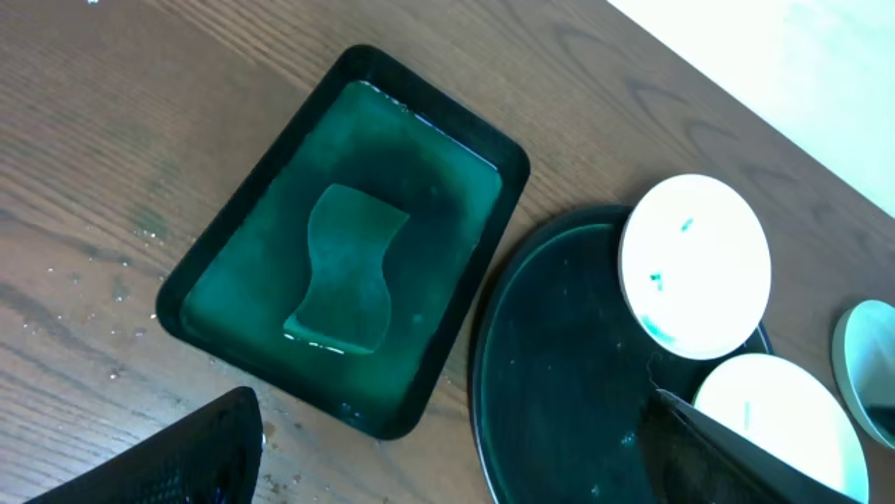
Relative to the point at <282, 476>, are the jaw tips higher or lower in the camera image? Higher
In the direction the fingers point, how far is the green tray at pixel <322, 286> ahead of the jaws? 0.227 meters
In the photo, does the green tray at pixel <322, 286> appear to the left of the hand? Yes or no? Yes
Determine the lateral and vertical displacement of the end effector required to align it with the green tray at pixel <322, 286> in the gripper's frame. Left by 0.097 meters; down by 0.102 meters
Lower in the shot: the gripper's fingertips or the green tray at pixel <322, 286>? The gripper's fingertips
